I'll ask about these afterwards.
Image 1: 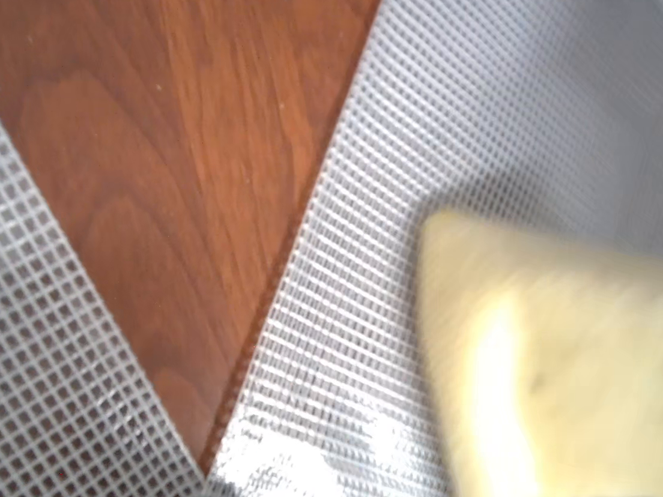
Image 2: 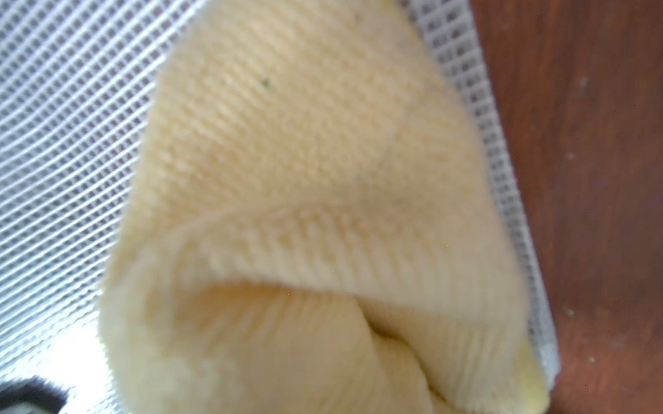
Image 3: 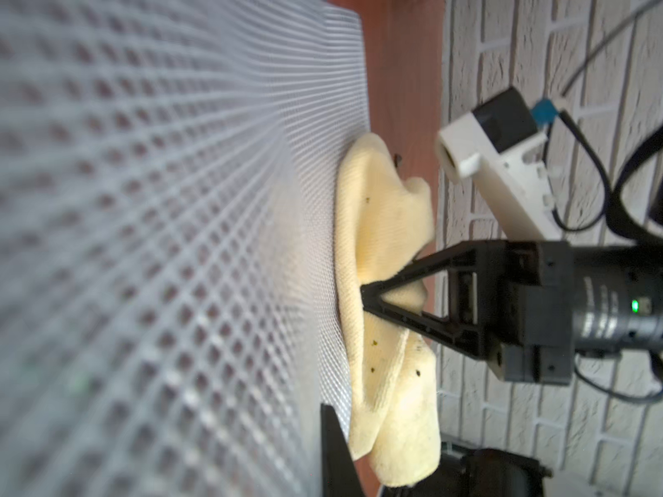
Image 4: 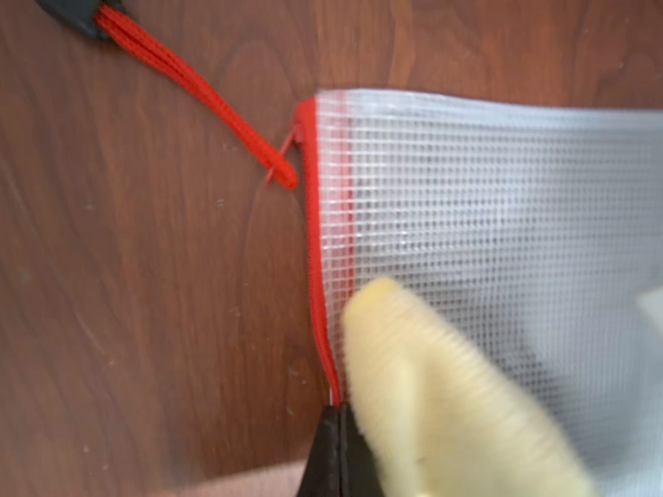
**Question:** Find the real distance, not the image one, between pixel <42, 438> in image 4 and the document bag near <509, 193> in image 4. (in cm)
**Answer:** 17.1 centimeters

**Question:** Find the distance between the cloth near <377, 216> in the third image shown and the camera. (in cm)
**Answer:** 16.4 centimeters

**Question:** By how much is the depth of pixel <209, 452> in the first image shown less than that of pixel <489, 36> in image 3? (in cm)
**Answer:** 37.2 centimeters

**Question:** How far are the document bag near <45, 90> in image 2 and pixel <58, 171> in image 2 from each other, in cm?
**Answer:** 2.2 centimeters

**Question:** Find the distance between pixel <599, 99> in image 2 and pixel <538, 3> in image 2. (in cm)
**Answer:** 1.9 centimeters

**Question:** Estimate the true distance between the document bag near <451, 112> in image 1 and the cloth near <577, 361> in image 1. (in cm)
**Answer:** 6.9 centimeters

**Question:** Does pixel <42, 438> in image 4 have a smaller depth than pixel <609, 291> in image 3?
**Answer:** Yes

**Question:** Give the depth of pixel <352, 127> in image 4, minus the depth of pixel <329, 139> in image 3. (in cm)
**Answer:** -5.8 centimeters

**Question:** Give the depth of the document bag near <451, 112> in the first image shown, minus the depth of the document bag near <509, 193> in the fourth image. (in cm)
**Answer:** 3.4 centimeters

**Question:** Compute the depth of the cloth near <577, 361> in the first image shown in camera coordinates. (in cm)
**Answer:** 10.7 centimeters

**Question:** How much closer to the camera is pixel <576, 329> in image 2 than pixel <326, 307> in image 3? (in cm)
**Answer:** 8.4 centimeters

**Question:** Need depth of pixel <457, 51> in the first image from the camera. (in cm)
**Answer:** 13.3 centimeters

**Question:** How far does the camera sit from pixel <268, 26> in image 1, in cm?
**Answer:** 10.5 centimeters

